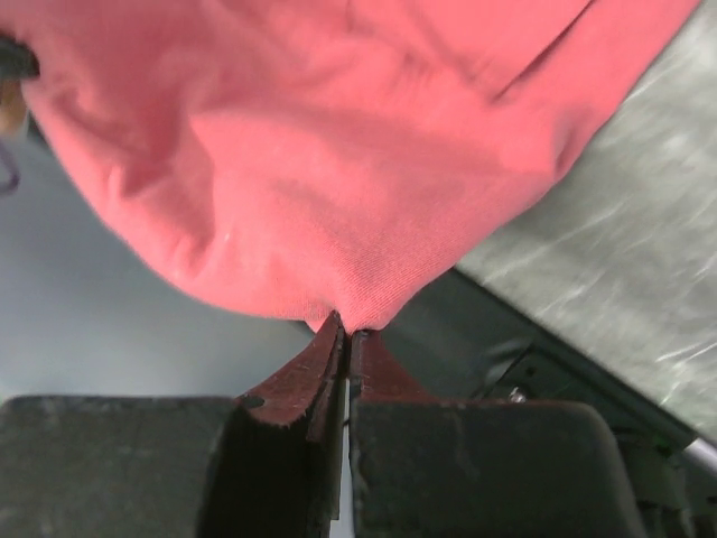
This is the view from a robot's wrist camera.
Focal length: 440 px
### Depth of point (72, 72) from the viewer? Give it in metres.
It's about 0.193 metres away.

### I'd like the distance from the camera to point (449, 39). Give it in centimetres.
25.2 centimetres from the camera.

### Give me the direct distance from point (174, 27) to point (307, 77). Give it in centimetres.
Around 7.7 centimetres.

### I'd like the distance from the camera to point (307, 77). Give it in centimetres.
It's roughly 26.7 centimetres from the lens.

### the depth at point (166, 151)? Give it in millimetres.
About 205 millimetres from the camera.

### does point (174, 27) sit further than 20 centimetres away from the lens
yes

